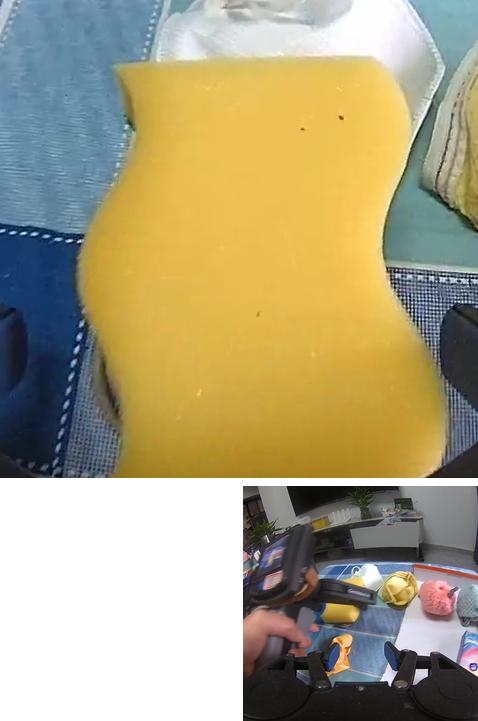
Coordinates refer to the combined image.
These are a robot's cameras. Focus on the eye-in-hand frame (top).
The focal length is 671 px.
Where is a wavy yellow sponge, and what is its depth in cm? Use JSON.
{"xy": [256, 265], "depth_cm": 13.4}
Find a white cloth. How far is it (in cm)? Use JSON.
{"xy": [309, 4], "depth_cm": 19.3}
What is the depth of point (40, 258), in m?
0.188
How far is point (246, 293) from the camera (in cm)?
13.2
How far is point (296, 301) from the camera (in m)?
0.131
